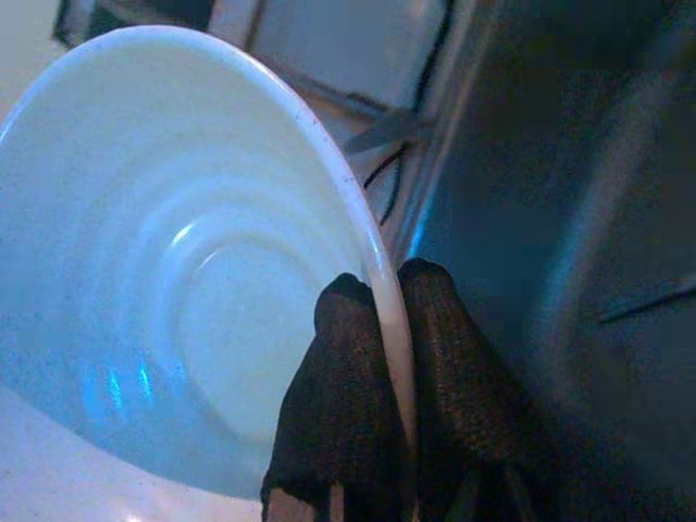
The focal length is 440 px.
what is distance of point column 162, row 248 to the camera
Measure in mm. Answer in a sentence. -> The distance from the camera to point column 162, row 248 is 151 mm.
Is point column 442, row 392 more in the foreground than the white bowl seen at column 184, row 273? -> Yes
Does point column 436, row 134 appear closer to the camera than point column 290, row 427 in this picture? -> No
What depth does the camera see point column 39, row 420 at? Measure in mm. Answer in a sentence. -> From the viewpoint of this photo, point column 39, row 420 is 152 mm away.
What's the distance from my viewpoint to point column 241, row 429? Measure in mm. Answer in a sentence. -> Relative to the camera, point column 241, row 429 sits at a depth of 145 mm.
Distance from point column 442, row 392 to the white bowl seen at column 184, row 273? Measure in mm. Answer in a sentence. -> Point column 442, row 392 lies at a distance from the white bowl seen at column 184, row 273 of about 115 mm.
